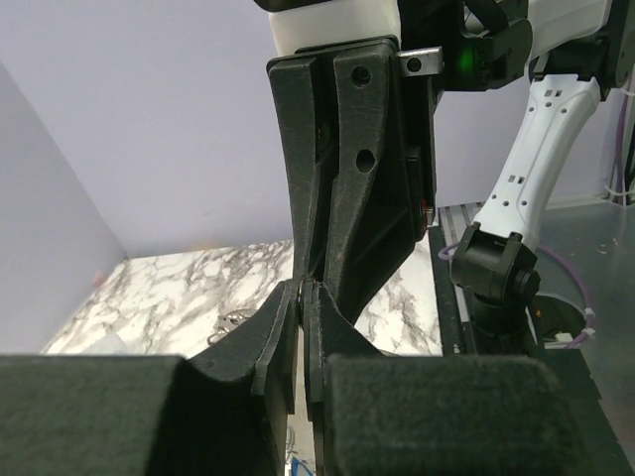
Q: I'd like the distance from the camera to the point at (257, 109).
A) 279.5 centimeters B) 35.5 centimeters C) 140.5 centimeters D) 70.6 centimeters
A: D
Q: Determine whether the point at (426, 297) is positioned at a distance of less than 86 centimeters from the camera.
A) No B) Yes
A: B
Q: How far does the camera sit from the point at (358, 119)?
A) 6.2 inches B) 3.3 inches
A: A
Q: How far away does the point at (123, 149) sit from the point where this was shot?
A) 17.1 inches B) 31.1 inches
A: B
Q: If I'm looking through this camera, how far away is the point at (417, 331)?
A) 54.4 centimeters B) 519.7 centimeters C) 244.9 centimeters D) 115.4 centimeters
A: A
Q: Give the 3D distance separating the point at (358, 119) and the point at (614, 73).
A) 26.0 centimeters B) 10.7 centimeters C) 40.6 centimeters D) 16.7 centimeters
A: C
